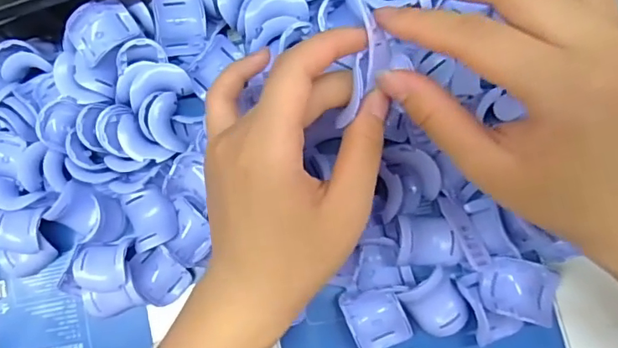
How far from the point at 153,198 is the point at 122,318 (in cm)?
8.0

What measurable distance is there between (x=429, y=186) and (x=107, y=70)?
0.648ft

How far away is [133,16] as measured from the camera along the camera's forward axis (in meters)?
0.30

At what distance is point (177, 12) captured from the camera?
0.31 metres

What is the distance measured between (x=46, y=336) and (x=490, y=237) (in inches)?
10.89

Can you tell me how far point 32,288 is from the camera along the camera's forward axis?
0.31 m

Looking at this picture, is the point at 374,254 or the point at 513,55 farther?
the point at 374,254

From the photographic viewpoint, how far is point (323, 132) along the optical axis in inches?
9.42

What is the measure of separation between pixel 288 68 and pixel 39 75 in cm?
19.4

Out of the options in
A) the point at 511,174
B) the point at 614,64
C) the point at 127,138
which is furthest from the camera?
the point at 127,138

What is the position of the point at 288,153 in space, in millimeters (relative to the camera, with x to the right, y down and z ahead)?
(-9, -8, 206)

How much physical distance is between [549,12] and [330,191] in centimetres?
10.4

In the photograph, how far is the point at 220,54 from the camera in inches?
12.41

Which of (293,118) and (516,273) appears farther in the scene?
(516,273)

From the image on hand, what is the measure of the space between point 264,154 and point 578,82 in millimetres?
110

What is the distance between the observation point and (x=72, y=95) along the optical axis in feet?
0.95

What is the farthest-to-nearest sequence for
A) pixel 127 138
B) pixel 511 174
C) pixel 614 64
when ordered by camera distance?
1. pixel 127 138
2. pixel 511 174
3. pixel 614 64

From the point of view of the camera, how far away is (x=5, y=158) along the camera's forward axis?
30.8 centimetres

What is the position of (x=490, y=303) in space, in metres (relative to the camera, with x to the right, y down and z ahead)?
(0.095, 0.070, 0.305)

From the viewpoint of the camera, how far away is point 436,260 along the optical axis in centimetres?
30.1

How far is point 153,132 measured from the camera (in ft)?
0.96

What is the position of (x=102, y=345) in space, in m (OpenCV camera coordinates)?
(-0.132, 0.110, 0.314)
